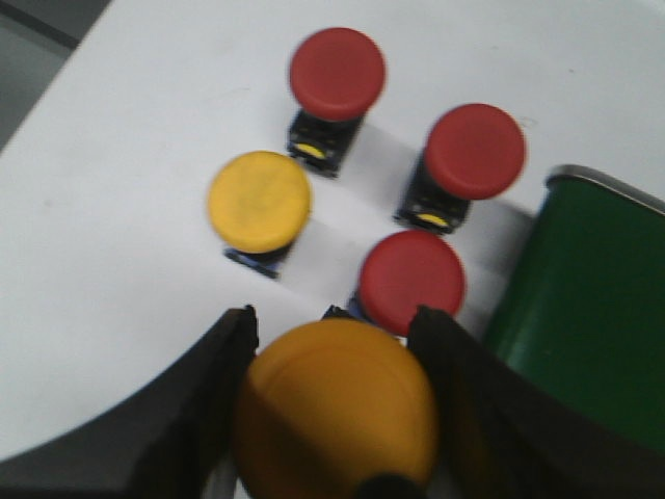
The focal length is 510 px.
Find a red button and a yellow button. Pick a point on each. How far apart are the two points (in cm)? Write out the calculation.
Red button: at (338, 68), depth ≈ 19.5 cm
Yellow button: at (260, 198), depth ≈ 18.2 cm
Offset in the image plane ≈ 5.7 cm
Depth offset = 19.5 − 18.2 = 1.3 cm
Distance = √(offset in the image plane² + depth offset²) = √(5.7² + 1.3²) = 5.8 cm
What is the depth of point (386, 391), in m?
0.094
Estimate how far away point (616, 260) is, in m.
0.190
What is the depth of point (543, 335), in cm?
18.3
